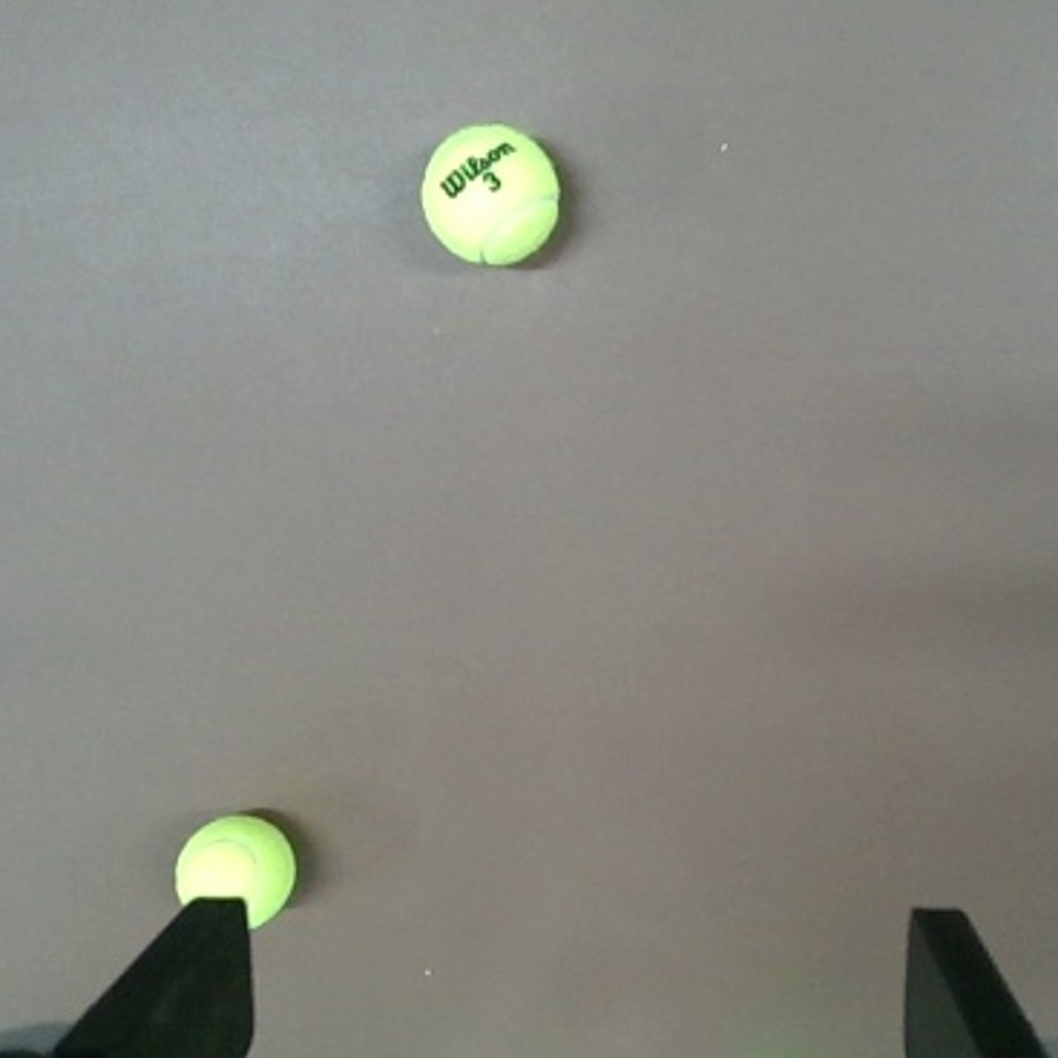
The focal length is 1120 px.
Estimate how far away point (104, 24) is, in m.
0.581
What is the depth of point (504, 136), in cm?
54.9
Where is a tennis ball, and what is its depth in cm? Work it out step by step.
Position in the image: (490, 179)
Endpoints: (491, 125), (491, 263)
Span in the image = 263 - 125 = 138 px
Actual span ~ 6.6 cm
Distance = focal length * actual span / span in the image = 1120 * 6.6 / 138 = 53.6 cm
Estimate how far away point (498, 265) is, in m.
0.575
